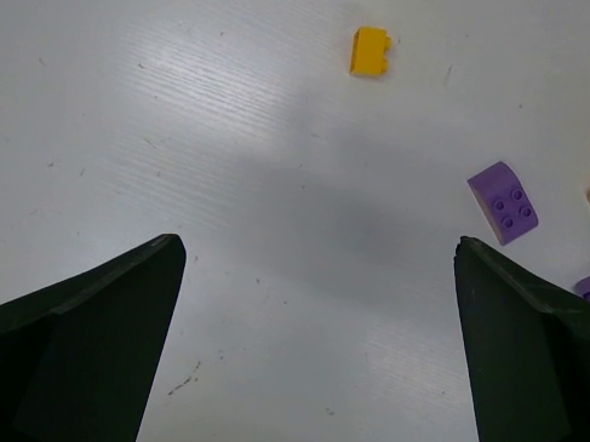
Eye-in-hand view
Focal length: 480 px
Question: Determine whether the small yellow brick seen at column 370, row 53 is narrower than 1 cm. Write 1 for yes and 0 for no.
Answer: 0

